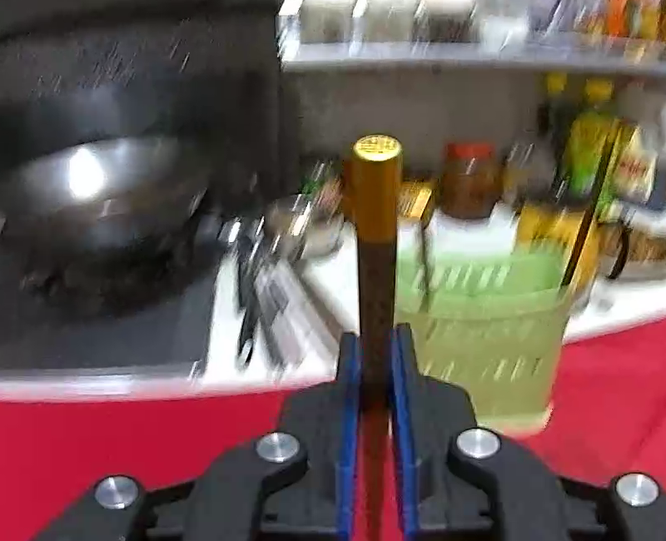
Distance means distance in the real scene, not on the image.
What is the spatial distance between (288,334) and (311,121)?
0.396 metres

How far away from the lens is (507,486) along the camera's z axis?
6.6cm

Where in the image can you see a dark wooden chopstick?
(373,245)

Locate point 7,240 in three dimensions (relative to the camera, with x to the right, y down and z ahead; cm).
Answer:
(-34.0, -2.3, 45.8)

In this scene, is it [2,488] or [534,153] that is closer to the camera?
[2,488]

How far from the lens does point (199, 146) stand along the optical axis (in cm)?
70.4

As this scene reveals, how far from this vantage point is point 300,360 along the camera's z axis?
0.510 m

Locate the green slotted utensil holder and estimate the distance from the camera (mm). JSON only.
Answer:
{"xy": [484, 330], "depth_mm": 353}

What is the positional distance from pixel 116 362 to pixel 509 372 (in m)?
0.375

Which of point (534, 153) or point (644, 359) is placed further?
point (534, 153)

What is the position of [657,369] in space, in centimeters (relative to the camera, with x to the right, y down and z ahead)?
(32.3, 10.7, 43.8)

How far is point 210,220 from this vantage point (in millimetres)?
839

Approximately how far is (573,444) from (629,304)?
0.275m

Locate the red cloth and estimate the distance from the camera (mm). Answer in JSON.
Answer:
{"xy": [55, 479], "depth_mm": 350}

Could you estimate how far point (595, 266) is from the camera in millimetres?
532

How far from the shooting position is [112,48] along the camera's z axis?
27.47 inches

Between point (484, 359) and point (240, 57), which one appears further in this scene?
point (240, 57)

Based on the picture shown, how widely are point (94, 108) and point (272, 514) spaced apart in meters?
0.816

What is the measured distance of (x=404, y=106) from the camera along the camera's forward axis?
2.655ft

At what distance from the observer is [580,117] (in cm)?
80.8
